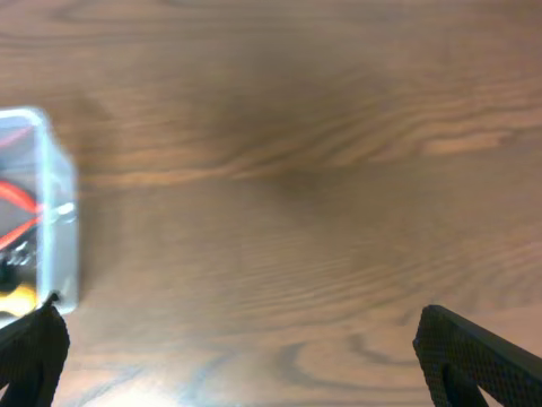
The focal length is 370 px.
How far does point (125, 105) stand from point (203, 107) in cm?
9.2

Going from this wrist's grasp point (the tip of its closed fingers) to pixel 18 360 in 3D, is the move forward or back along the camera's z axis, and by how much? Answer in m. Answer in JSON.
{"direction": "back", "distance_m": 0.023}

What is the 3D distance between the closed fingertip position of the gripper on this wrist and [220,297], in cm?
28.7

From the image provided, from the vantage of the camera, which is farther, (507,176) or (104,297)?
(507,176)

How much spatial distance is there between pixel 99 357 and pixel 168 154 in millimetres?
222

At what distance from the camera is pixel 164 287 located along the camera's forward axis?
367 millimetres

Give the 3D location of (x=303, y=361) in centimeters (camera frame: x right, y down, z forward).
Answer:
(3.1, 15.5, 36.5)

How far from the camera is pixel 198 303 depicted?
367 mm

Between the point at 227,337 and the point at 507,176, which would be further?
the point at 507,176

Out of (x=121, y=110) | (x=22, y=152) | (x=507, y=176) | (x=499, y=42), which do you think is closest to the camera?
(x=22, y=152)

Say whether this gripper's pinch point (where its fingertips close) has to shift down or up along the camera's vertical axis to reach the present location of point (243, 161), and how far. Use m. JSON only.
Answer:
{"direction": "up", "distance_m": 0.083}

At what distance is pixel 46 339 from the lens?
3.22 inches

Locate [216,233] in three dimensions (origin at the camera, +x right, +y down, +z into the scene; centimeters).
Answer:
(-5.9, 3.2, 38.9)

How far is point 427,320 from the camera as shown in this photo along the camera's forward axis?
9.5 centimetres

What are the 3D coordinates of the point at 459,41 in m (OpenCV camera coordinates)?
(0.245, -0.212, 0.498)

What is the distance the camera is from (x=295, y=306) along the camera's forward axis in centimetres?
37.8

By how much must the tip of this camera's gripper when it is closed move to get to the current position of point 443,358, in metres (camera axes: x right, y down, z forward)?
(0.048, 0.001, -0.007)

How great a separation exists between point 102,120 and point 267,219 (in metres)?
0.224

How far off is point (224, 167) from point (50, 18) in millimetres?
303

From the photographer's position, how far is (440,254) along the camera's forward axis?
1.351 ft

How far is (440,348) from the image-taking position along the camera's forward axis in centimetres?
8.9

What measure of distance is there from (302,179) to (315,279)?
0.112 metres

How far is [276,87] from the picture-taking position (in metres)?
0.448

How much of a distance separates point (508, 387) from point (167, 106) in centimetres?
41.9

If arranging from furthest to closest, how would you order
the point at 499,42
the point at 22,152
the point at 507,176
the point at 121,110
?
1. the point at 499,42
2. the point at 507,176
3. the point at 121,110
4. the point at 22,152

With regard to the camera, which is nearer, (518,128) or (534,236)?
(534,236)

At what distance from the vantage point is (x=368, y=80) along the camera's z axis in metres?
0.465
